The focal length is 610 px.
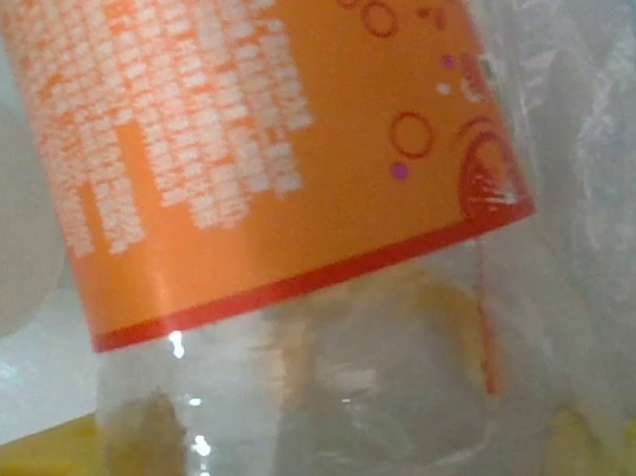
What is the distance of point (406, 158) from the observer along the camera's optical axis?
61 mm

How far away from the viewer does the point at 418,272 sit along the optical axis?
0.209ft

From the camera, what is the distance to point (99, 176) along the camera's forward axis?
0.215 feet

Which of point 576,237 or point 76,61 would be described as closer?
point 76,61

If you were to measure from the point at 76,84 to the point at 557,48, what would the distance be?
7.7 cm

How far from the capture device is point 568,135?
9.9cm

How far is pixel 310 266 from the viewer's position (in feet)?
0.20

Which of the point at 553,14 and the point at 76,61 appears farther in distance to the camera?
the point at 553,14

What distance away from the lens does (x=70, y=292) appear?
12.3 cm

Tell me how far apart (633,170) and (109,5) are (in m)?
0.08

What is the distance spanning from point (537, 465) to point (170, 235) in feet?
0.15

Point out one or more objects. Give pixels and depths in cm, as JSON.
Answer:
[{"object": "orange-labelled bottle", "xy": [253, 79], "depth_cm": 6.0}]

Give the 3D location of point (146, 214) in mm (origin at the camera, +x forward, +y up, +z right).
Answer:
(63, 2, -17)

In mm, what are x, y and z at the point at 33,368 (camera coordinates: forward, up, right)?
(124, -26, -56)

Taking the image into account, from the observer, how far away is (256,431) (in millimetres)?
62

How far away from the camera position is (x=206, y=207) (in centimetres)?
6.1

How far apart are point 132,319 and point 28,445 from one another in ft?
0.09
